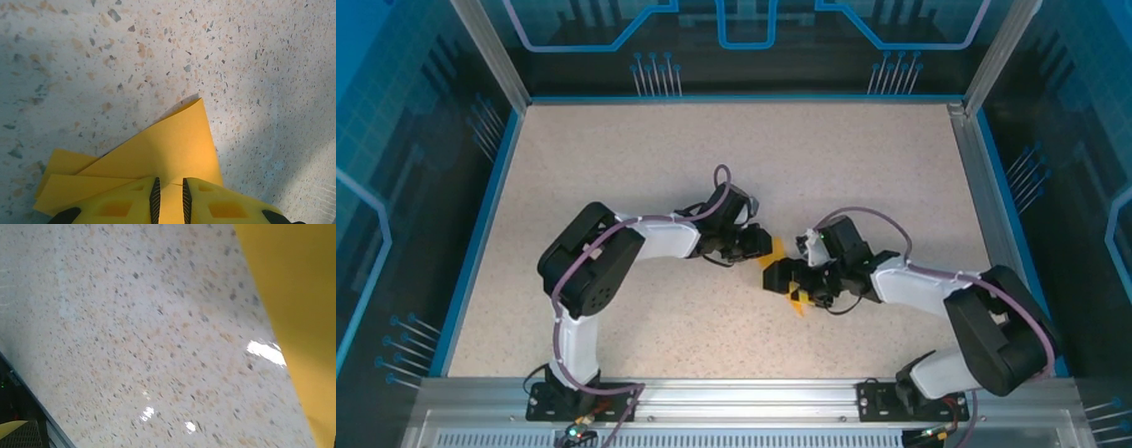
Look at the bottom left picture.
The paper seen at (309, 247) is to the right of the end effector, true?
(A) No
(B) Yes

B

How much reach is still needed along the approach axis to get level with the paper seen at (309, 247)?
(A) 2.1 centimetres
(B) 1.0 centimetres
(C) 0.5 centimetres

A

